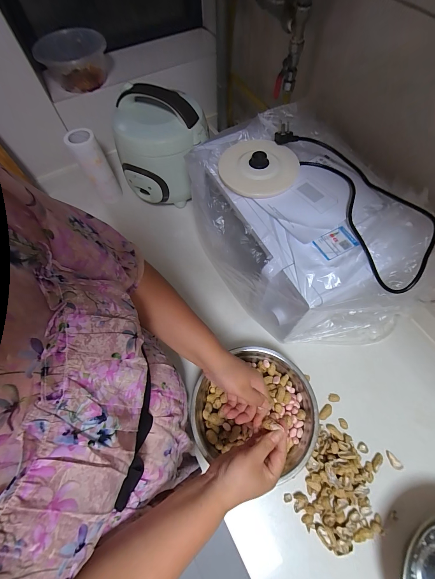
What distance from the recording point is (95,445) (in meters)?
0.218

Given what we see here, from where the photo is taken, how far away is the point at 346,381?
1.862ft

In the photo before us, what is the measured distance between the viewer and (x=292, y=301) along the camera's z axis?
0.420 metres

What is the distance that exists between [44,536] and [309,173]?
588mm

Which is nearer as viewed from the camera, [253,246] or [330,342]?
[253,246]

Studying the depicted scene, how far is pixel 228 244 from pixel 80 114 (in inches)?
23.94

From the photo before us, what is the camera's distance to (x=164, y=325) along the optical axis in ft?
1.234

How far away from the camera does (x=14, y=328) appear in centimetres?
19.1

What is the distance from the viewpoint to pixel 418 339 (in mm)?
576

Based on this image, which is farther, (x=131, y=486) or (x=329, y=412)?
(x=329, y=412)

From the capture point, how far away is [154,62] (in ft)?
2.618

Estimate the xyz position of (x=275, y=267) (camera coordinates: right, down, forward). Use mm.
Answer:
(96, -37, 419)

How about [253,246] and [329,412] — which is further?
[329,412]

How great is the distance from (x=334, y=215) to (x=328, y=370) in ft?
1.122

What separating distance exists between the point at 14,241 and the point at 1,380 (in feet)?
0.346

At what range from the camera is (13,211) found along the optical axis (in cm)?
20.1

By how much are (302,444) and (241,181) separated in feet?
1.617

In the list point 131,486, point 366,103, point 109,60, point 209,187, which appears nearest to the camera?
point 131,486

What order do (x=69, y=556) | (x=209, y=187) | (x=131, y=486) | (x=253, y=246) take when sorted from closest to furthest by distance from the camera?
(x=69, y=556) < (x=131, y=486) < (x=253, y=246) < (x=209, y=187)

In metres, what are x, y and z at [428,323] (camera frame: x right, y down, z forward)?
(0.472, 0.077, 0.568)

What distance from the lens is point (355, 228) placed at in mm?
433

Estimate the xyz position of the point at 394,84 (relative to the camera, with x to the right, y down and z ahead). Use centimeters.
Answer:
(38.3, -44.4, 55.0)

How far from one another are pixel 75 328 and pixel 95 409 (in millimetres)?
73
